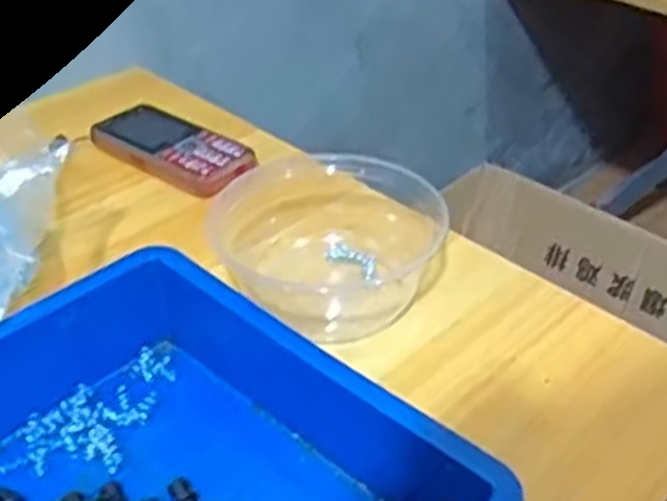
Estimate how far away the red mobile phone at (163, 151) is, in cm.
63.1
